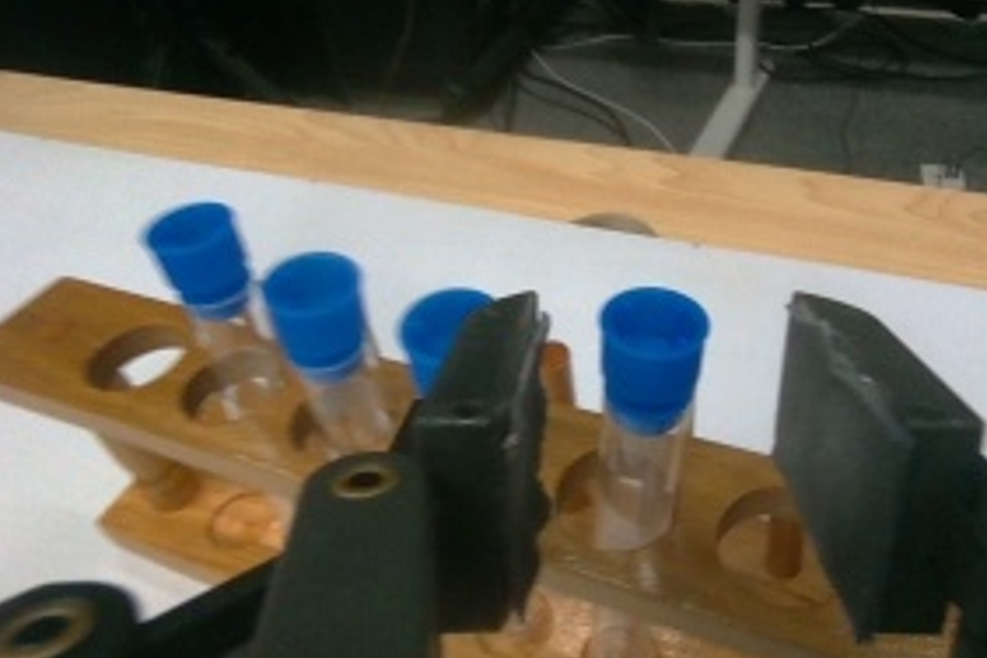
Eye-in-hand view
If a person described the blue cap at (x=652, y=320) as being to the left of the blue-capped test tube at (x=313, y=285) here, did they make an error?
yes
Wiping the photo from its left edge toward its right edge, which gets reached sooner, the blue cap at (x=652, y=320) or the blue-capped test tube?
the blue-capped test tube
